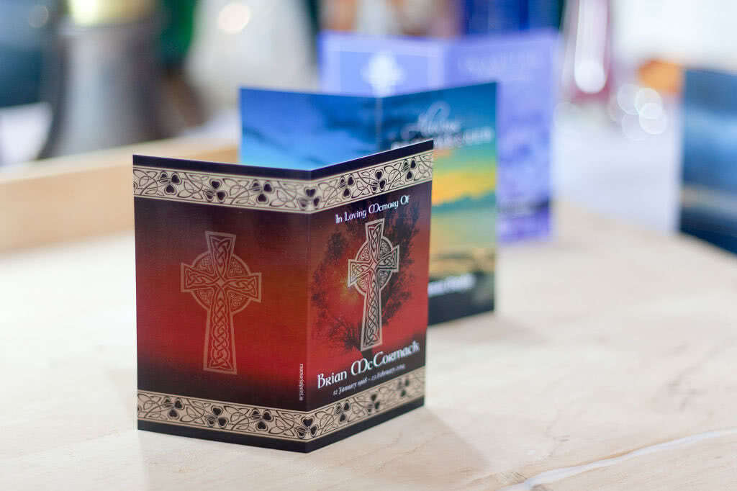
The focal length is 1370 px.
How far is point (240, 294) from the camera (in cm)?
51.9
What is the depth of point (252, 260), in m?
0.52
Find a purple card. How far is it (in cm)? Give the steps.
Location: (466, 68)
Edge pixels: (331, 32), (550, 152)
Size in the image = √((550 - 331)² + (152 - 32)²) = 250 px
Real size ≈ 13.9 cm
Depth = focal length × real size / size in the image = 1370 × 13.9 / 250 = 76.2 cm
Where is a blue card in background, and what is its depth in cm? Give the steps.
Location: (389, 129)
Edge pixels: (242, 89), (494, 231)
Size in the image = √((494 - 242)² + (231 - 89)²) = 289 px
Real size ≈ 13.8 cm
Depth = focal length × real size / size in the image = 1370 × 13.8 / 289 = 65.4 cm
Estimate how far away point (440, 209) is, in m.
0.65
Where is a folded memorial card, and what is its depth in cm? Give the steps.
Location: (281, 296)
Edge pixels: (138, 369), (430, 217)
Size in the image = √((430 - 138)² + (369 - 217)²) = 329 px
Real size ≈ 12.6 cm
Depth = focal length × real size / size in the image = 1370 × 12.6 / 329 = 52.5 cm
